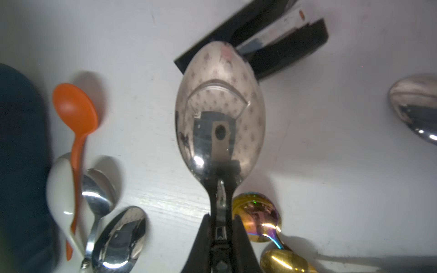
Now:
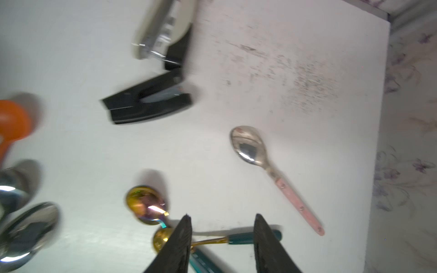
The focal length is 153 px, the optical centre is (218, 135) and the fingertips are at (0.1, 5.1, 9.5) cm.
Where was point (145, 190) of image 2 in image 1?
[253, 199]
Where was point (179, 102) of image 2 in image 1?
[305, 40]
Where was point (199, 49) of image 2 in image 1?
out of view
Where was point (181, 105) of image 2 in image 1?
[309, 45]
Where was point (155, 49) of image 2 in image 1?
out of view
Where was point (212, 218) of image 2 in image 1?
[353, 240]
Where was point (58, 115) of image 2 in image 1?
[124, 95]
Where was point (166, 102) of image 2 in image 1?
[282, 44]
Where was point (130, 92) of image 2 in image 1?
[218, 37]
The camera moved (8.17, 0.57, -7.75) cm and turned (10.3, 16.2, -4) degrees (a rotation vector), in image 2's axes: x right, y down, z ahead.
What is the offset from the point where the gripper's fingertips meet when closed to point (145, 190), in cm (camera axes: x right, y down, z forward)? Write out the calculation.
In image 1: (253, 199)
Lens distortion: small
With the camera's turn undone = (253, 199) rotated by (-10.3, -16.2, 4) degrees = (204, 234)
Parallax in x = 204 - 145 = 59 px
Pixels from centre = 204 - 218 = -14 px
Depth = (focal length · move right - pixels from centre · move ahead) / parallax = (153 · 8.17 - (-14) · (-7.75)) / 59 = (1250.01 - 108.5) / 59 = 1141.51 / 59 = 19.3 cm
Right of the camera ≈ -9.2 cm
Down from the camera ≈ 6.4 cm
From the fingertips = (right, down, depth) - fingertips = (-9.2, 6.4, 19.3) - (0.1, 5.1, 9.5) = (-9.3, 1.3, 9.8) cm
Is that point where the fingertips would close? no
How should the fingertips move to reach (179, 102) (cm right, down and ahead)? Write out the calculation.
In image 1: (305, 40)
Lens distortion: small
With the camera's turn undone = (305, 40) rotated by (-10.3, -16.2, 4) degrees = (254, 86)
Parallax in x = 254 - 179 = 75 px
Pixels from centre = 254 - 218 = 36 px
Depth = (focal length · move right - pixels from centre · move ahead) / parallax = (153 · 8.17 - 36 · (-7.75)) / 75 = (1250.01 - (-279)) / 75 = 1529.01 / 75 = 20.4 cm
Right of the camera ≈ -5.2 cm
Down from the camera ≈ -4.2 cm
From the fingertips = (right, down, depth) - fingertips = (-5.2, -4.2, 20.4) - (0.1, 5.1, 9.5) = (-5.3, -9.3, 10.9) cm
Is that point where the fingertips would close? no
